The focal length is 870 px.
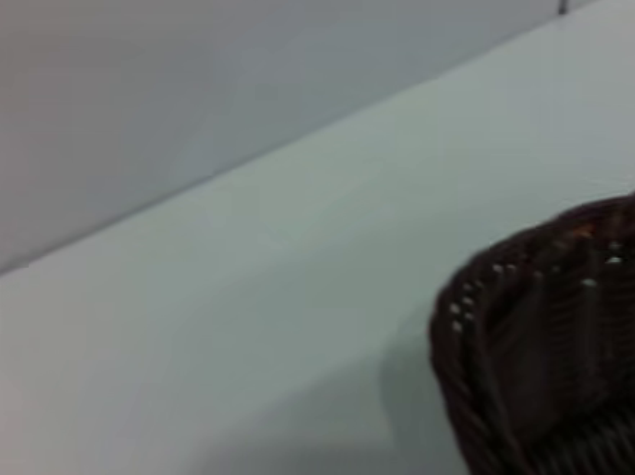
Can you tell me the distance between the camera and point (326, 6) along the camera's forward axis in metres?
0.434

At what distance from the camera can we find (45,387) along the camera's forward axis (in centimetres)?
43.4

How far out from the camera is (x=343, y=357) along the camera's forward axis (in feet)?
1.399

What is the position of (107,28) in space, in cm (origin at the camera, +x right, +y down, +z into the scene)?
(-8.9, -8.9, 37.3)

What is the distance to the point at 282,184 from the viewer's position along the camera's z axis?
487 millimetres

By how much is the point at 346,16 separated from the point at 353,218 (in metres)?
0.104

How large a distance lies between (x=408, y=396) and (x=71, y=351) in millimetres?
171

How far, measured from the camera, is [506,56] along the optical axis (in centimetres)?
52.5

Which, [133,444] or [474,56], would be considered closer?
[133,444]

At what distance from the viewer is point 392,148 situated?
0.493m

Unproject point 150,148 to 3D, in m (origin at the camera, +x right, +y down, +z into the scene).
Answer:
(-0.086, -0.046, 0.449)

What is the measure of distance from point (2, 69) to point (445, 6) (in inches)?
9.27

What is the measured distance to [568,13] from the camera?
540mm

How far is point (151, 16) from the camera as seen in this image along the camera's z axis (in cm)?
38.0

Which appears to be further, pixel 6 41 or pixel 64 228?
pixel 64 228

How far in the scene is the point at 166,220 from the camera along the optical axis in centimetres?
48.2

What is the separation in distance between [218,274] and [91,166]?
8.5cm

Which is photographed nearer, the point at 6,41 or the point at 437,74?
the point at 6,41

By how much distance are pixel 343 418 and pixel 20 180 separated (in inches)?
7.54

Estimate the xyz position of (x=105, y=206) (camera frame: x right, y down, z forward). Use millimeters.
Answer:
(-113, -17, 468)
